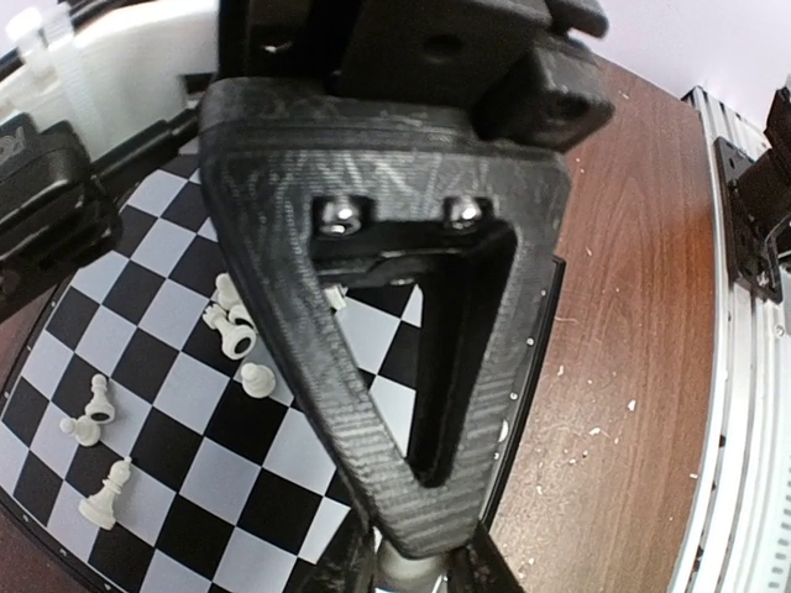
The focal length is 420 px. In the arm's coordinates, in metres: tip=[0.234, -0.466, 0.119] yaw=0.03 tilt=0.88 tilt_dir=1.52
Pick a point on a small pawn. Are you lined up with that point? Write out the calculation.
Small pawn: at (83, 429)
Where the gripper would land if lowered vertically: (411, 524)
Offset right in the image ≈ -0.156 m
Offset up in the image ≈ 0.021 m
Image right, in the arm's axes = (cos(yaw), sin(yaw)) = (cos(0.03), sin(0.03)) = (1.000, 0.030)
Image up, in the arm's axes = (-sin(yaw), cos(yaw)) = (-0.030, 1.000)
Move = offset right × image right + offset up × image up = -0.156 × (1.000, 0.030) + 0.021 × (-0.030, 1.000) = (-0.157, 0.016) m
Goal = tip + move = (0.234, -0.466) + (-0.157, 0.016) = (0.077, -0.450) m
Length of the move = √((-0.157)² + 0.016²) = 0.158 m
Lined up (within 0.02 m)? 0.158 ≥ 0.02, so no
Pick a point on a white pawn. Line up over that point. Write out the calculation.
White pawn: at (260, 382)
Where the gripper would land if lowered vertically: (411, 524)
Offset right in the image ≈ -0.064 m
Offset up in the image ≈ 0.057 m
Image right, in the arm's axes = (cos(yaw), sin(yaw)) = (cos(0.03), sin(0.03)) = (1.000, 0.030)
Image up, in the arm's axes = (-sin(yaw), cos(yaw)) = (-0.030, 1.000)
Move = offset right × image right + offset up × image up = -0.064 × (1.000, 0.030) + 0.057 × (-0.030, 1.000) = (-0.066, 0.055) m
Goal = tip + move = (0.234, -0.466) + (-0.066, 0.055) = (0.168, -0.411) m
Length of the move = √((-0.066)² + 0.055²) = 0.086 m
Lined up before the move (within 0.02 m)? 0.086 ≥ 0.02, so no
